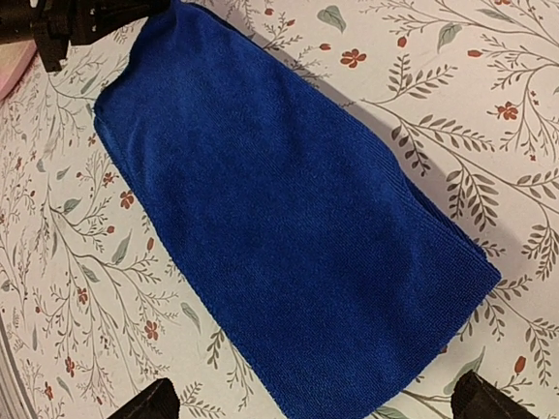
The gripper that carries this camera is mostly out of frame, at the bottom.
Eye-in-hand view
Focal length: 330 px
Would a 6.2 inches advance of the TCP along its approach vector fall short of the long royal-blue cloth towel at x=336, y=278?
No

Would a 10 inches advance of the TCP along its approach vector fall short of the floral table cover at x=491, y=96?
No

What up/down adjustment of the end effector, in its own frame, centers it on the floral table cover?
Up: 3.5 inches

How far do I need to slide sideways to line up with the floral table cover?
Right: 4.4 inches

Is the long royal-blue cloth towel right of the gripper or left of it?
Right

